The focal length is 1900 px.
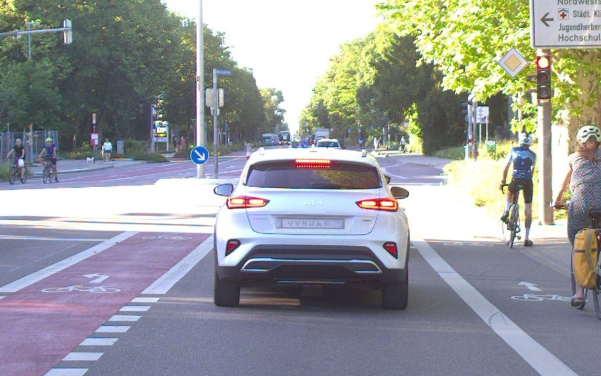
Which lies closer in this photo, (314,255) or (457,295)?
(314,255)

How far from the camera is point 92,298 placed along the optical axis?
1850cm

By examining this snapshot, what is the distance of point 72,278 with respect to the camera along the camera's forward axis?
20889 mm

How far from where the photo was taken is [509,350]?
14.2 m

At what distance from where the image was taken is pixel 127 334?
1507 centimetres

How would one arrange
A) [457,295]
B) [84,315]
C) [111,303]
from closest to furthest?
[84,315]
[111,303]
[457,295]

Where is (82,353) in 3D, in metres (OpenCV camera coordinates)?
(-1.57, 1.18, 13.62)

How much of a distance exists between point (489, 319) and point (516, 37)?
2019 cm

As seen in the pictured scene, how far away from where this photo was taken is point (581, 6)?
3482 centimetres

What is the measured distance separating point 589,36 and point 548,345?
20.8 m

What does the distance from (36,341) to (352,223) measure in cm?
364

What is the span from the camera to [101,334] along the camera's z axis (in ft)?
49.1

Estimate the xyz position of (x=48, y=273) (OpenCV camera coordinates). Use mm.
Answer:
(-2860, 964, 21538)

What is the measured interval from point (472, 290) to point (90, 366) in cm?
812

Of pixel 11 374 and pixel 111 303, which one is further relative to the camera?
pixel 111 303

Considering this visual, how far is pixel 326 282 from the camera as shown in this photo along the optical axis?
17149mm

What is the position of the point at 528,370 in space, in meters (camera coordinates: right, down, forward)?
(1.57, 1.25, 13.07)

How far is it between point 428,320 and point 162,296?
3.10m

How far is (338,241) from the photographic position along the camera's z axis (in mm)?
16901

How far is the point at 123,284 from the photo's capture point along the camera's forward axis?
20.0m

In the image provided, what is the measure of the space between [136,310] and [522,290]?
16.4 feet

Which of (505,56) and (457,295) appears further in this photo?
(505,56)

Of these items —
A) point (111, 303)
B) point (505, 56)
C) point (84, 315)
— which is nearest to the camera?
point (84, 315)
